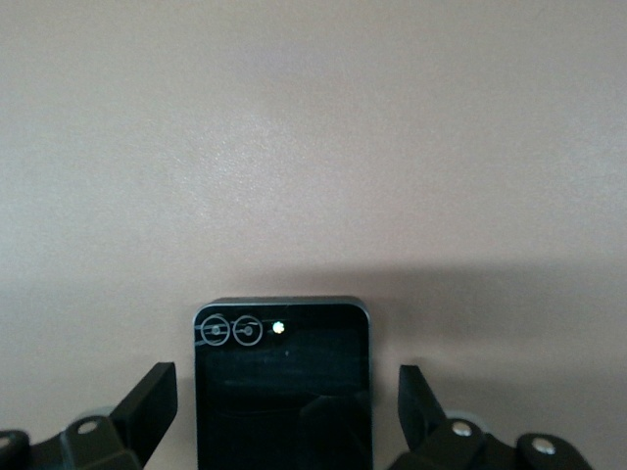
Using depth, how far is the surface at (187,323) from the small squarish black folded phone at (284,382)? Round it. Tell me briefly.
My estimate is 0.05 m.
Measure the surface at (517,446) to the surface at (305,174), straight line. Round it. Tell me briefly.
Roughly 0.12 m in a straight line.
Estimate, in the real 3D scene, the distance from the surface at (547,100) to the surface at (548,442). Round it. Tell me briefly.
Approximately 0.13 m.
Quick one: the small squarish black folded phone at (284,382) or the surface at (548,442), which is farther out from the camera? Tell me briefly.
The small squarish black folded phone at (284,382) is farther.
does the surface at (296,294) exceed 0.41 m in distance from the camera
No.
